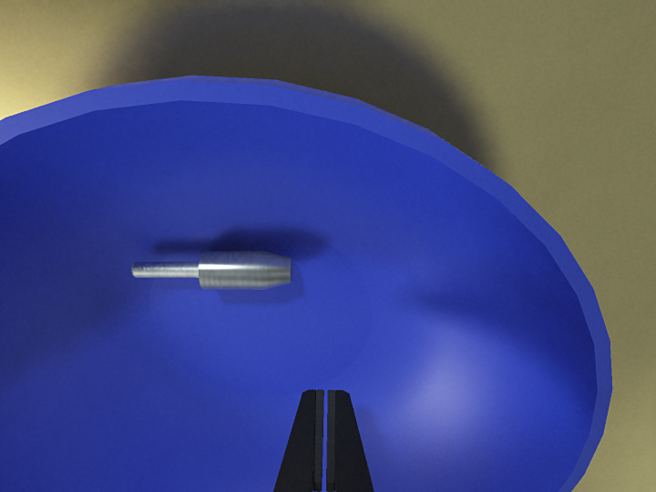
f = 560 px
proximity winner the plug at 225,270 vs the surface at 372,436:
the plug at 225,270
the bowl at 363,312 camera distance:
159 millimetres
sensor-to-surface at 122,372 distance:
168 millimetres
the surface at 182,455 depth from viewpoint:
179 millimetres
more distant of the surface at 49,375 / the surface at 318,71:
the surface at 49,375
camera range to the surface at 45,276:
142 millimetres
